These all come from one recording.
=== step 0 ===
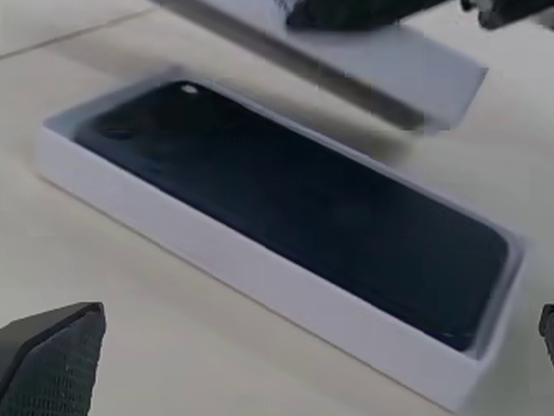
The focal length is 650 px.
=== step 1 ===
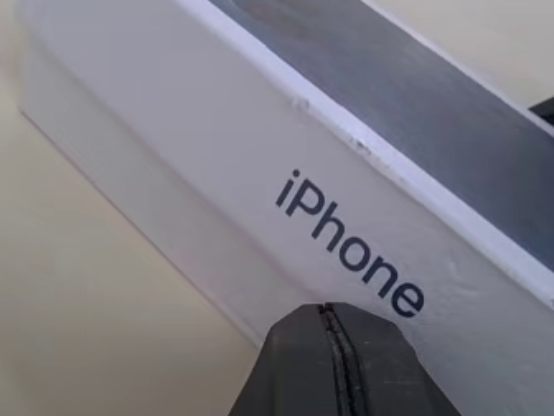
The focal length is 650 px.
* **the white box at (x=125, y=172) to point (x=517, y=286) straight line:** 75 mm
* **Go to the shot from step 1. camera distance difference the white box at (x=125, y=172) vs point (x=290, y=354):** 48 mm
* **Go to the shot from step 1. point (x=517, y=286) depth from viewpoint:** 82 mm
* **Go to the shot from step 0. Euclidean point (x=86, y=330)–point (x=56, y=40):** 283 mm
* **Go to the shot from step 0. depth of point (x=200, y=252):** 216 mm
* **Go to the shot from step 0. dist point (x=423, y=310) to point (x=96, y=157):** 119 mm
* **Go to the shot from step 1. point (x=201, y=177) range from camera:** 109 mm
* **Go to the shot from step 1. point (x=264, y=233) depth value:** 104 mm
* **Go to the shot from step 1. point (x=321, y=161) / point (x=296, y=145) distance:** 5 mm
